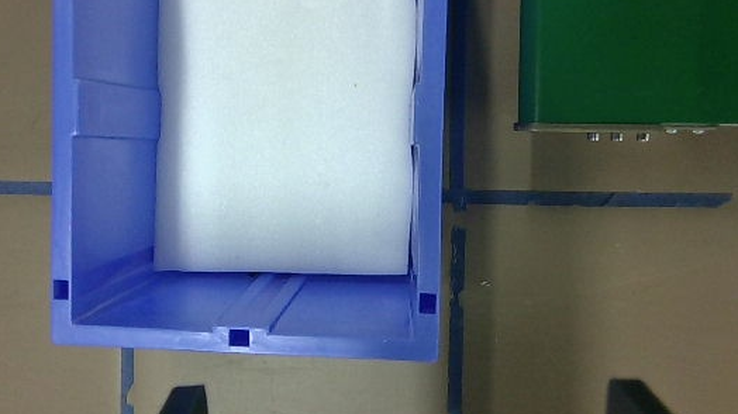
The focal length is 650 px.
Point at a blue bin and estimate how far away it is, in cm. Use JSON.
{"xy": [111, 297], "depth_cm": 37.6}
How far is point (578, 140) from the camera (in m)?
0.445
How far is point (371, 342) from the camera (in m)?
0.326
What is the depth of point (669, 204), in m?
0.441
